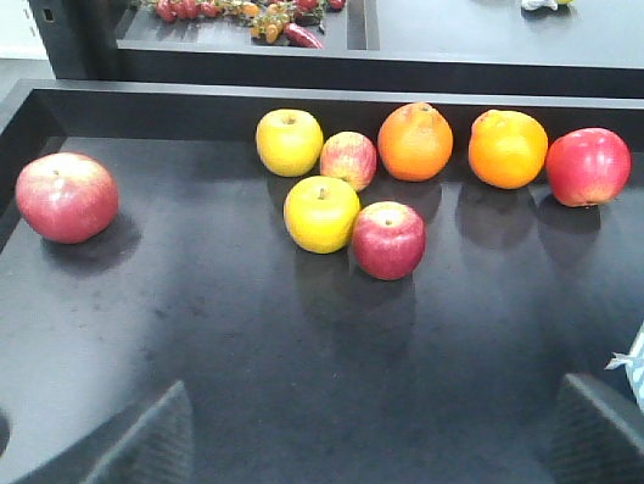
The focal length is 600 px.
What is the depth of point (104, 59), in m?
0.769
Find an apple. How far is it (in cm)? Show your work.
Pixel: (66, 192)
Edge pixels: (47, 155), (88, 238)
Size in pixels = √((88 - 47)² + (238 - 155)²) = 93 px
True size ≈ 9.0 cm
Distance from the camera = focal length · true size / size in pixels = 600 · 9.0 / 93 = 58.1 cm
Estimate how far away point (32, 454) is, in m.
0.482
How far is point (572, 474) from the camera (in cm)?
11.1
